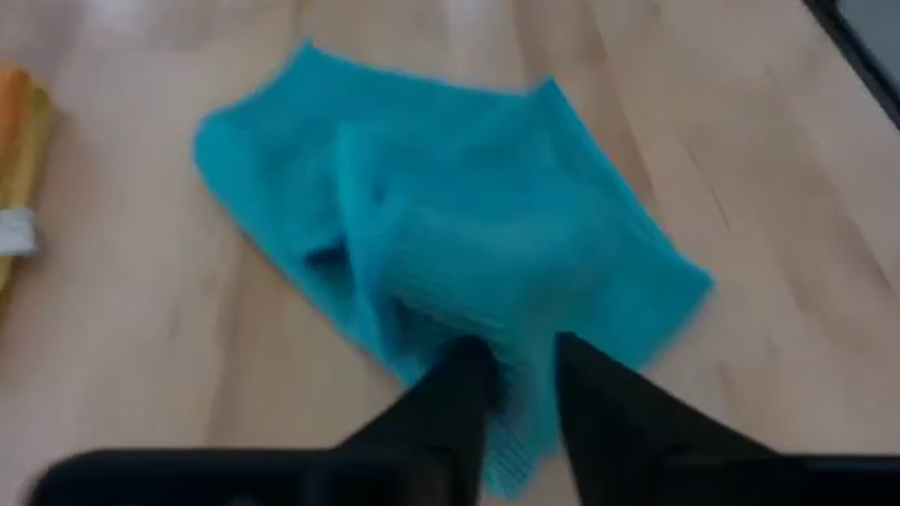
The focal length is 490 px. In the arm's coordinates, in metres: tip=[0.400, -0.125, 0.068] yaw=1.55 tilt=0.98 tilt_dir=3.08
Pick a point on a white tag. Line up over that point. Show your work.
White tag: pixel (18, 238)
Going straight down, the gripper lands at: (504, 453)
Gap right in the image ≈ -0.186 m
Gap up in the image ≈ 0.071 m
Image right, in the arm's axes = (cos(yaw), sin(yaw)) = (cos(1.55), sin(1.55)) = (0.021, 1.000)
Image up, in the arm's axes = (-sin(yaw), cos(yaw)) = (-1.000, 0.021)
Move = gap right × image right + gap up × image up = -0.186 × (0.021, 1.000) + 0.071 × (-1.000, 0.021) = (-0.075, -0.185) m
Goal = tip + move = (0.400, -0.125) + (-0.075, -0.185) = (0.325, -0.310) m
Length of the move = √((-0.075)² + (-0.185)²) = 0.200 m
Lined up before the move (within 0.02 m)? 0.200 ≥ 0.02, so no
